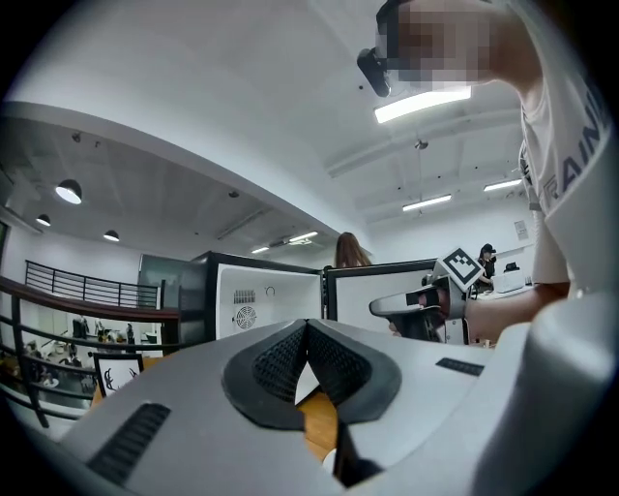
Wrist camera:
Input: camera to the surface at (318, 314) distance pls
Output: I'd say 51.0 cm.
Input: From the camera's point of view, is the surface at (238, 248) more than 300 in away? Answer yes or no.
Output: no
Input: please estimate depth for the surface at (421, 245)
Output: 366.7 cm.
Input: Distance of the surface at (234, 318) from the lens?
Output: Estimated at 44.4 cm.
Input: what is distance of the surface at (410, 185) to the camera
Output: Close to 307.4 cm.
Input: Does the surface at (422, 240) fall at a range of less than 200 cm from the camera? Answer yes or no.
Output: no
